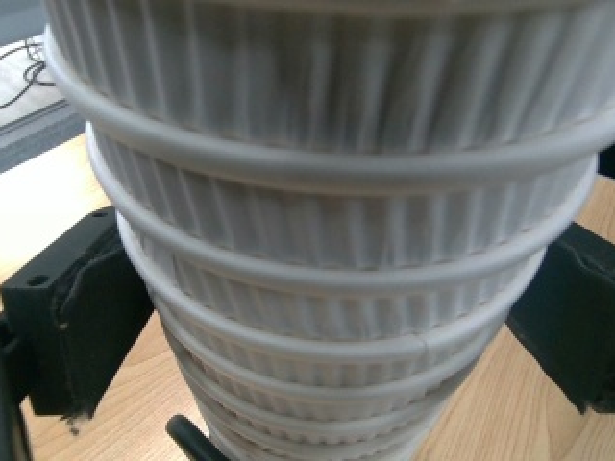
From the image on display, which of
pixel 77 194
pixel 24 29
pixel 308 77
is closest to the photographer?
pixel 308 77

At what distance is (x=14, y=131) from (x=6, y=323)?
6.013 feet

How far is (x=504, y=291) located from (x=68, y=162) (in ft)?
1.478

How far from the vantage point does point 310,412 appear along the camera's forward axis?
71mm

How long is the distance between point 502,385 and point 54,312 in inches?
10.72

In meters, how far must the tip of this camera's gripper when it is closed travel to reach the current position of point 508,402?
0.211

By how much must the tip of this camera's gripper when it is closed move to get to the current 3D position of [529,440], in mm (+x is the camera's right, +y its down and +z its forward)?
(122, 114, 130)

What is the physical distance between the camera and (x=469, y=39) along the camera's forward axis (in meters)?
0.032

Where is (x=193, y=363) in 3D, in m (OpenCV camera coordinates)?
(-0.021, 0.024, 0.076)

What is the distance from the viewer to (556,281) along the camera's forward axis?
0.263 ft

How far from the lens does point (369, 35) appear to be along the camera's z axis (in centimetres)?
3.2

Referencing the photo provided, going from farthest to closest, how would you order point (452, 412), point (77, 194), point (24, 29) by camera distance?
point (24, 29) > point (77, 194) > point (452, 412)

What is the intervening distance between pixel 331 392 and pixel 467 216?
1.42 inches

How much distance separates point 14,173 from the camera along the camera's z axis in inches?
15.70

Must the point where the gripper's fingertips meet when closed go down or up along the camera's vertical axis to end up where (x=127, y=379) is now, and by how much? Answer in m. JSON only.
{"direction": "down", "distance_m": 0.087}

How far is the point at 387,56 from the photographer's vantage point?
1.29 inches

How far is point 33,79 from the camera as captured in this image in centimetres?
176.9

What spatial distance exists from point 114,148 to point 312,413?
0.053m

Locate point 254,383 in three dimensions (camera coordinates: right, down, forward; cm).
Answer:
(-0.8, 2.4, 6.5)

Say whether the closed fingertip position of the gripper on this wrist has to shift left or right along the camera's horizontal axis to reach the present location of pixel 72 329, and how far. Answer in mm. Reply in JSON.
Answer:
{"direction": "left", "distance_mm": 46}

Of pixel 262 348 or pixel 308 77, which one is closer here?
pixel 308 77

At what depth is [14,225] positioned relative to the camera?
350 millimetres

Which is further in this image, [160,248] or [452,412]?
[452,412]

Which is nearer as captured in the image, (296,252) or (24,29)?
(296,252)

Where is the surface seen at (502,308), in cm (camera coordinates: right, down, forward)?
(2.8, 1.1, 6.1)

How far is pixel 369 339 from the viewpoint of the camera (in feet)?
0.181

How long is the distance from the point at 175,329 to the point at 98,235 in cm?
2.7
